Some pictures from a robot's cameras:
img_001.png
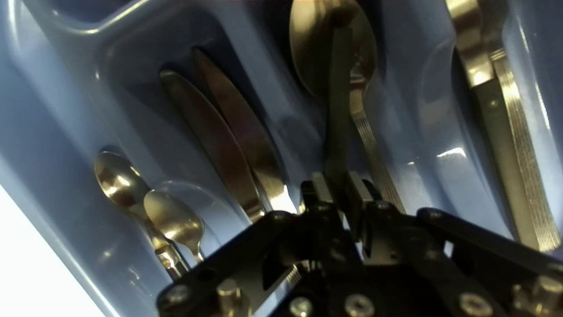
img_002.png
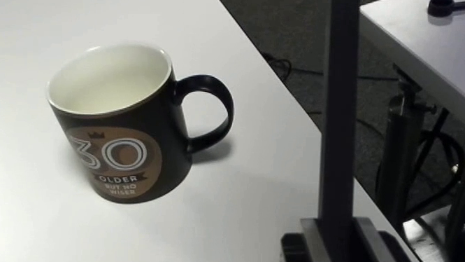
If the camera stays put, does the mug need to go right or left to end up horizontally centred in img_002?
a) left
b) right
b
